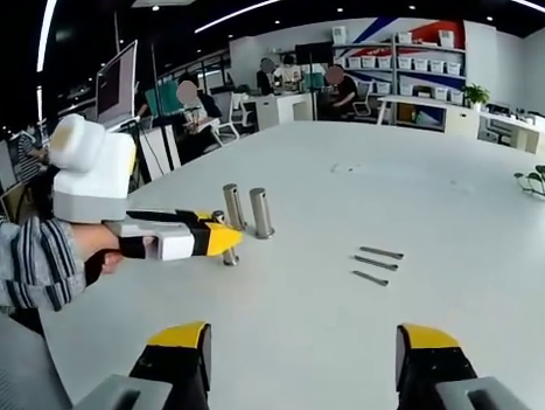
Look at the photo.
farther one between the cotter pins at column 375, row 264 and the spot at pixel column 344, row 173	spot at pixel column 344, row 173
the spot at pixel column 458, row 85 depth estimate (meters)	3.395
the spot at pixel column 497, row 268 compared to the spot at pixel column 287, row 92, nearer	spot at pixel column 497, row 268
